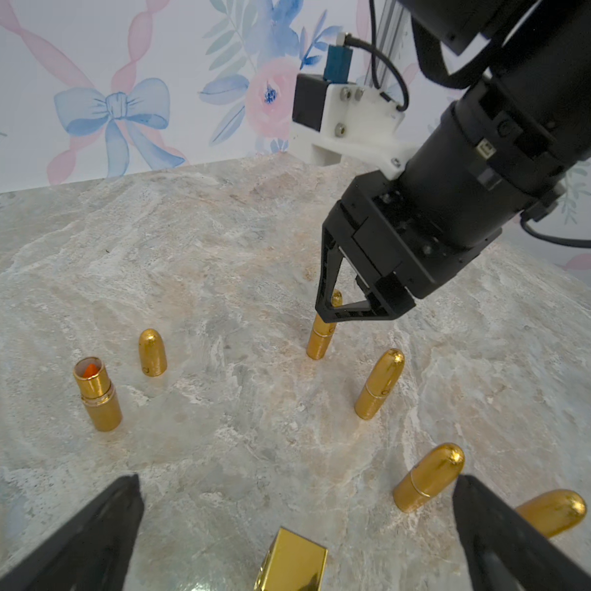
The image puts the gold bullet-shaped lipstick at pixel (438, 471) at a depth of 198 mm.
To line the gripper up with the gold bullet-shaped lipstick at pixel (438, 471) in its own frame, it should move 83 mm to the right and 87 mm down.
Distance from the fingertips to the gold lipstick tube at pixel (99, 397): 169 mm.
